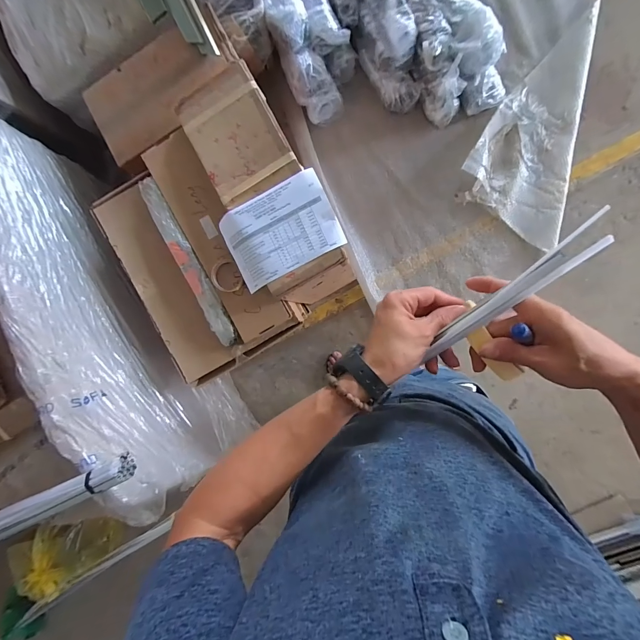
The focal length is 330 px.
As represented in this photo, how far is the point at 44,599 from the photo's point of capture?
1277 millimetres

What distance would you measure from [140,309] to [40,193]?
17.66 inches

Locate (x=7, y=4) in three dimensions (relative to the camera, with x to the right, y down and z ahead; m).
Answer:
(-1.051, -1.061, 1.096)

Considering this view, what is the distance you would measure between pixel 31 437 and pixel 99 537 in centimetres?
71.0

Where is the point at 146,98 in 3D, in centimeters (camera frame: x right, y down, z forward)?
(-53.1, -67.6, 99.7)

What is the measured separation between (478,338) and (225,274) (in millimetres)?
731

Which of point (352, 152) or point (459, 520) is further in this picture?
point (352, 152)

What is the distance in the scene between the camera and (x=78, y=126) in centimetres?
130.2

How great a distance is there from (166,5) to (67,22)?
0.374 metres

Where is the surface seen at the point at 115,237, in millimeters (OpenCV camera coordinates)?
(-594, -240, 944)

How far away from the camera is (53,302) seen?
849mm

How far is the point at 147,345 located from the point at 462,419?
97.2 cm

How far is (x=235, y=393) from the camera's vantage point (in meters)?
1.365

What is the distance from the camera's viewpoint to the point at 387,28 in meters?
1.070

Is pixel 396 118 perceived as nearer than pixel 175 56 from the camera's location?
No

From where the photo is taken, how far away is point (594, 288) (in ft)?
3.951

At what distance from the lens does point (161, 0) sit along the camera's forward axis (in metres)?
0.987

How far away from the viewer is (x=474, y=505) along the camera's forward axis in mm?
270

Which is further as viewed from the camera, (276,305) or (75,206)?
(75,206)

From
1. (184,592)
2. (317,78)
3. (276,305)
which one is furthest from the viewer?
(317,78)

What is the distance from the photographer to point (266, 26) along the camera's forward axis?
1.211 metres

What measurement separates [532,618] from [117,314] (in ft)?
3.677

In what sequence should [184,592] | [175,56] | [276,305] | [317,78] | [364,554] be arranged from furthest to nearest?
[317,78] > [175,56] > [276,305] > [184,592] > [364,554]
